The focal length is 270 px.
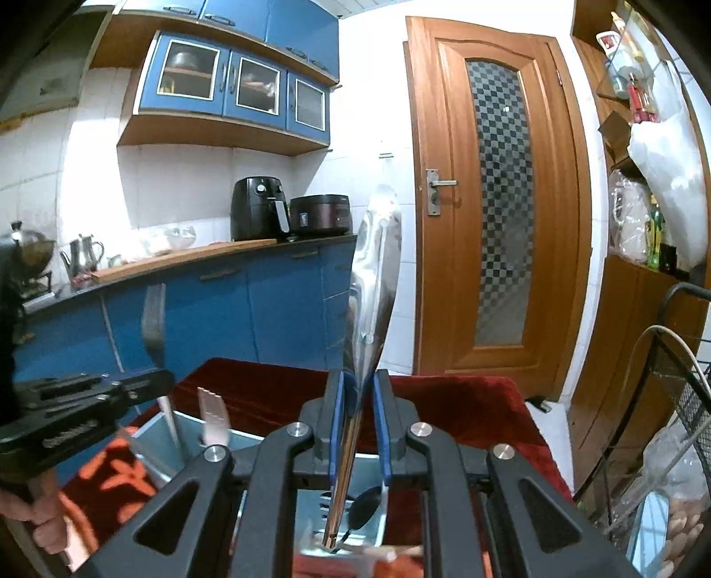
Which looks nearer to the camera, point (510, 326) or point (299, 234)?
point (510, 326)

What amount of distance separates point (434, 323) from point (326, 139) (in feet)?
3.771

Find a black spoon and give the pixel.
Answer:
(367, 505)

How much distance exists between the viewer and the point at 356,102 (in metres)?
1.206

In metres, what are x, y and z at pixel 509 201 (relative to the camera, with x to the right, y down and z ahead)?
(0.614, -0.430, 0.906)

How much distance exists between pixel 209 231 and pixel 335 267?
0.650 metres

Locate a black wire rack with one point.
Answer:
(667, 400)

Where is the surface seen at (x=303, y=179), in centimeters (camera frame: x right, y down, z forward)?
(-32.7, -79.6, 152.1)

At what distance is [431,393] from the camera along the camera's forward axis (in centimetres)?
38.7

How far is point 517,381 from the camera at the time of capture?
1125mm

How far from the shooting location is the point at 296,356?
1092mm

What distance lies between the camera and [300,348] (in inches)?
43.40

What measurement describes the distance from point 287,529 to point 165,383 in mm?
155

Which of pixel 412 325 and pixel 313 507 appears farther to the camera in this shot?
pixel 412 325

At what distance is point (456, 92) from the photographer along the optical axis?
0.777 metres

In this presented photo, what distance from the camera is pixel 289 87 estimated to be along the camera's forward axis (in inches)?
39.04

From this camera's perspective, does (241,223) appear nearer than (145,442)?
No

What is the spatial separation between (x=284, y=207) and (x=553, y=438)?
1.540 metres

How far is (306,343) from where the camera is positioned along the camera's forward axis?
1.137 m
